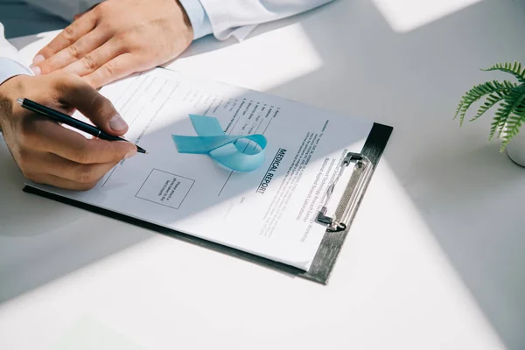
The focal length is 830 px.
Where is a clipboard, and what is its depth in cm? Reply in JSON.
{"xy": [331, 222], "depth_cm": 78.6}
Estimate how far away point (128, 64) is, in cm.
93.3
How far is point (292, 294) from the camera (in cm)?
74.7
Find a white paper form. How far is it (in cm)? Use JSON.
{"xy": [214, 186], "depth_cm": 82.2}
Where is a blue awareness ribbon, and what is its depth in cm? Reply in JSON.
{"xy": [222, 144], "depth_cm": 83.8}
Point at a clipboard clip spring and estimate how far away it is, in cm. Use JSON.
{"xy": [347, 194], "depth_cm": 80.5}
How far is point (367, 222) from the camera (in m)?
0.79
